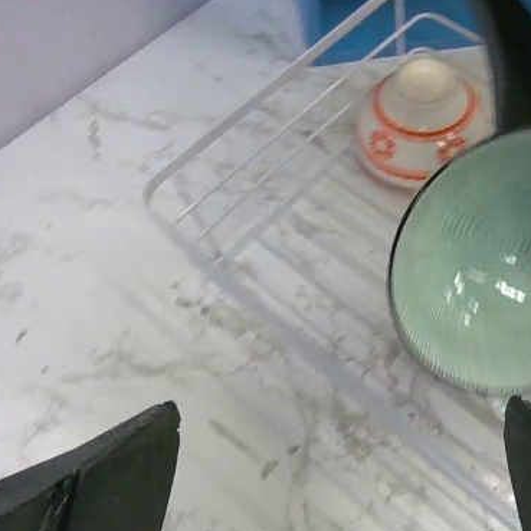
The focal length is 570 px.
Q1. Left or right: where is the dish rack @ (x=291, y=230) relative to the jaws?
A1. Left

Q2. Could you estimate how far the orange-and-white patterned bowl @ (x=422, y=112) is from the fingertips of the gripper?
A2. 35.3 cm

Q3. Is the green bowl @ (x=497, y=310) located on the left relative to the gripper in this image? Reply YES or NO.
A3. NO

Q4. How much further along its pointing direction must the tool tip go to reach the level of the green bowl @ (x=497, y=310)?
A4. 7.9 cm

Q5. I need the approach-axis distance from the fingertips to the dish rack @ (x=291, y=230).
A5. 30.1 cm

